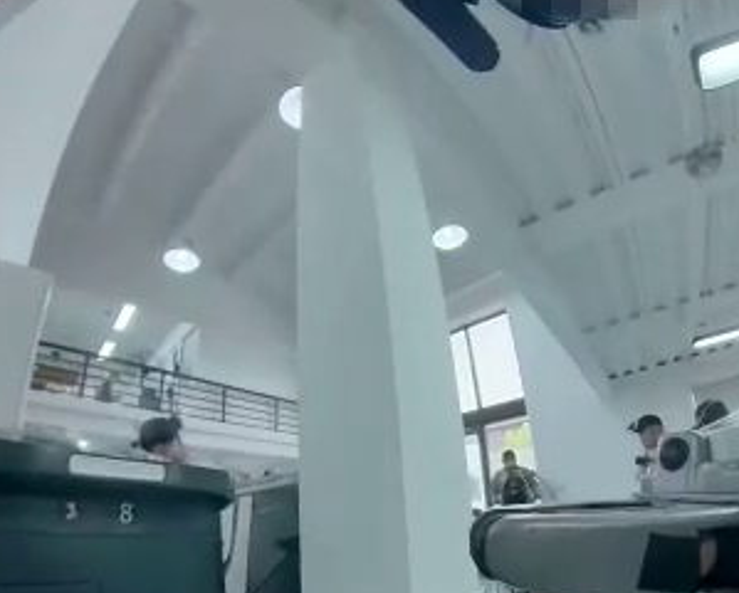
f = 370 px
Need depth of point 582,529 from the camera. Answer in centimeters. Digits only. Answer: 8.7
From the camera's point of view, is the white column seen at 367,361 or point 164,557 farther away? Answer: white column seen at 367,361
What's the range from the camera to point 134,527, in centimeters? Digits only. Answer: 39.5
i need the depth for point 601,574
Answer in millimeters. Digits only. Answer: 78
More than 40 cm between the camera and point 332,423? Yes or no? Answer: yes
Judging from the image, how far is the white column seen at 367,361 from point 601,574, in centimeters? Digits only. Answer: 57.3
